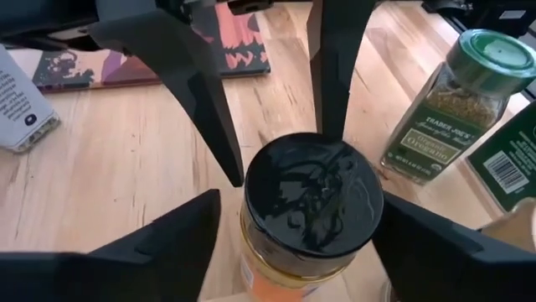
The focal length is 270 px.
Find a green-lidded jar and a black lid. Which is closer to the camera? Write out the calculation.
Green-lidded jar: at (487, 70), depth ≈ 14.1 cm
Black lid: at (315, 194), depth ≈ 7.5 cm
Depths: 7.5 < 14.1
Closer: black lid
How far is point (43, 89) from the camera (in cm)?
23.9
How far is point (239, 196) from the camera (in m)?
0.200
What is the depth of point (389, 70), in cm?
30.8
